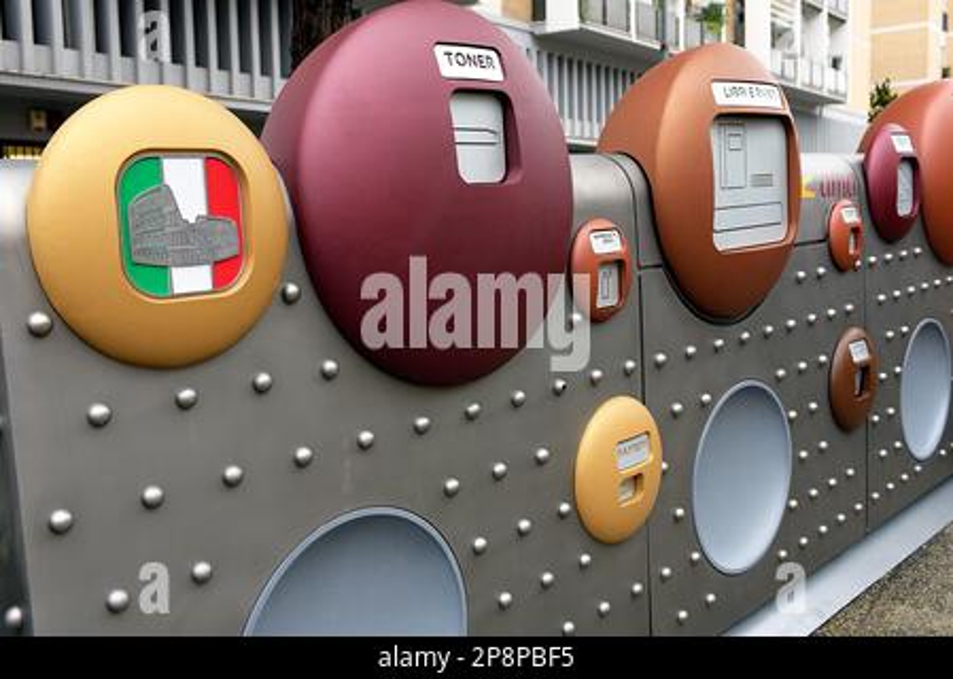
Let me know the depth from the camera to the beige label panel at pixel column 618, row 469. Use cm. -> 319.5 cm
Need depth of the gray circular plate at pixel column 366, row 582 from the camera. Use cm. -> 276.0 cm
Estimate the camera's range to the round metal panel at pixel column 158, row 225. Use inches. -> 94.5 in
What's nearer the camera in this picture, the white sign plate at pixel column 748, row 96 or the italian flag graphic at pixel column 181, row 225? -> The italian flag graphic
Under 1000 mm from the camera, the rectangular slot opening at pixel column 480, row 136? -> Nope
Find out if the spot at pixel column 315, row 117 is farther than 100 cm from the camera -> Yep
